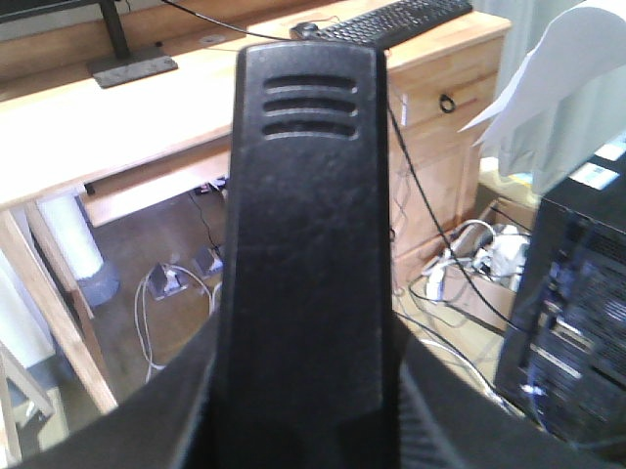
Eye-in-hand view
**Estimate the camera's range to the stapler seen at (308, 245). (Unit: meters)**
0.095

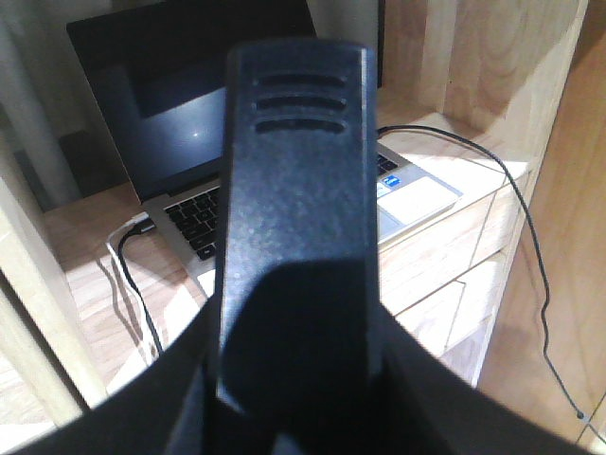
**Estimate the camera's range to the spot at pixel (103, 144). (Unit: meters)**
0.672

